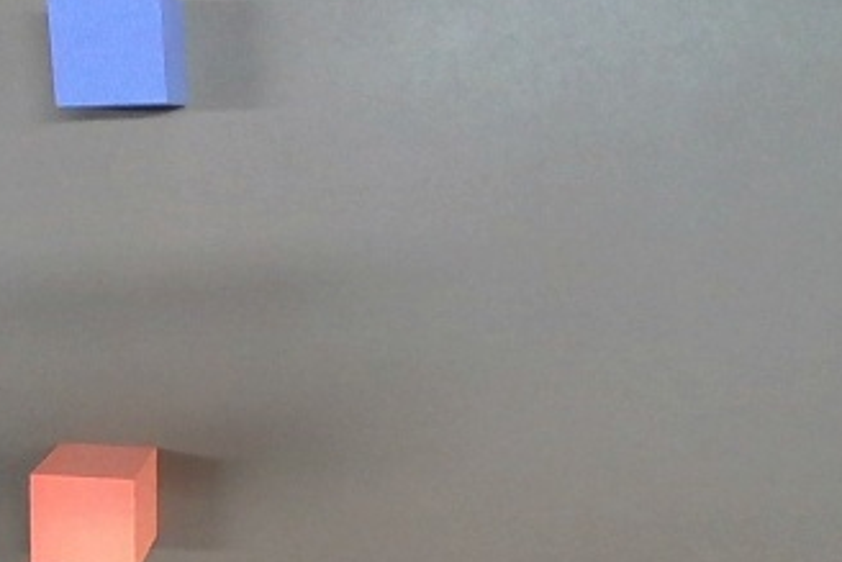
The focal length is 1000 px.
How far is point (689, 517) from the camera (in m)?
0.62
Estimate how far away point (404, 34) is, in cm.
56.7
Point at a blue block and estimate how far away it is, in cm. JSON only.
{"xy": [114, 34], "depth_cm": 51.6}
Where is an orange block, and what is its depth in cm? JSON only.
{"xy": [91, 488], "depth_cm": 57.1}
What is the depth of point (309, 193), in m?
0.59
